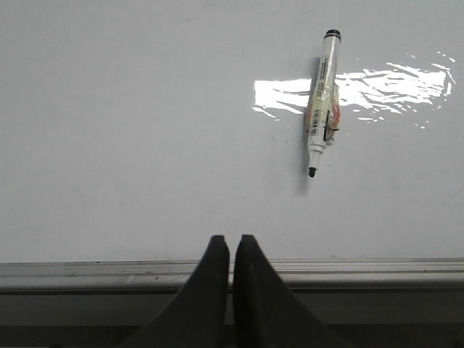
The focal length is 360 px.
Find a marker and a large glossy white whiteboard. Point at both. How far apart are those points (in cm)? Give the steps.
Marker: at (322, 112), depth: about 29.8 cm
Large glossy white whiteboard: at (142, 150), depth: about 31.5 cm
Difference in the image plane: about 15.8 cm
Depth difference = 31.5 - 29.8 = 1.7 cm
Distance = sqrt(difference in the image plane^2 + depth difference^2) = sqrt(15.8^2 + 1.7^2) = 15.9 cm
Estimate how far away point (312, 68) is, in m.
0.337
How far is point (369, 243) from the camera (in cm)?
29.2
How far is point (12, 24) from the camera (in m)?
0.353
